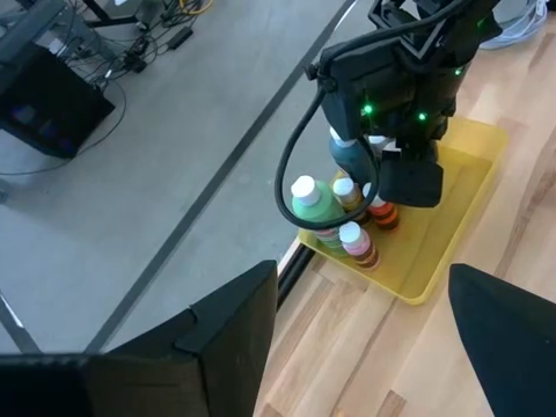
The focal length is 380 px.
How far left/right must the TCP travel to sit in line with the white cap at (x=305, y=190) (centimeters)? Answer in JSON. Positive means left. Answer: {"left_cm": 3.8}
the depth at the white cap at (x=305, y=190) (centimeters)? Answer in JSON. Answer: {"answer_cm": 40.7}
